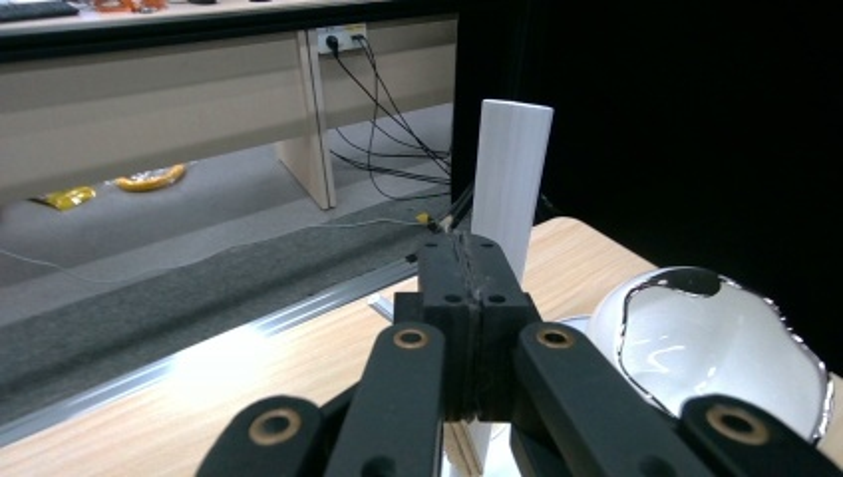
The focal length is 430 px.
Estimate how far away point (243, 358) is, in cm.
36.7
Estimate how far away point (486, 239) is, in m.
0.134
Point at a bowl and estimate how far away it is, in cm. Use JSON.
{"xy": [716, 344], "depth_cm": 30.1}
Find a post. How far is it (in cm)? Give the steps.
Location: (509, 179)
Edges: (474, 186), (537, 195)
Size in the image = sqrt((537 - 474)**2 + (195 - 186)**2) = 64 px
True size ~ 2.1 cm
Depth = focal length * true size / size in the image = 430 * 2.1 / 64 = 14.1 cm
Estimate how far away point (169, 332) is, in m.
1.257
